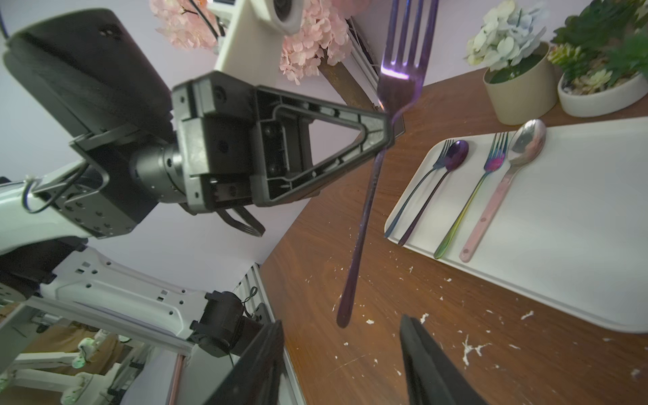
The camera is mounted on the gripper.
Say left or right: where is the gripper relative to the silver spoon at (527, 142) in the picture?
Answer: left
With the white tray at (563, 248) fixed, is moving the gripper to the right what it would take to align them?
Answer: yes
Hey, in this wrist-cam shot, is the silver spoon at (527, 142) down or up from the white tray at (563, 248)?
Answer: up
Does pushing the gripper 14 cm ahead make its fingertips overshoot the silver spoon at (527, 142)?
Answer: no
